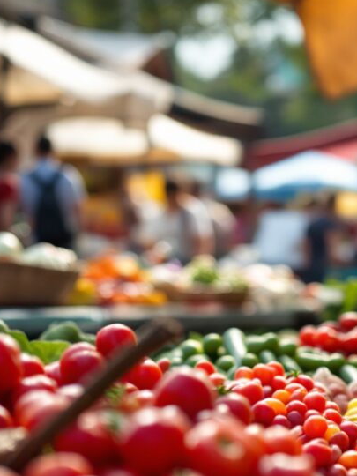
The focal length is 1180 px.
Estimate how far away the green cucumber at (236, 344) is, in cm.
582.4
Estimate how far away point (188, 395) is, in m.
2.842
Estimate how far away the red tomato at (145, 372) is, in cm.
358.0
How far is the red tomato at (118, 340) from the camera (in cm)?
353.9
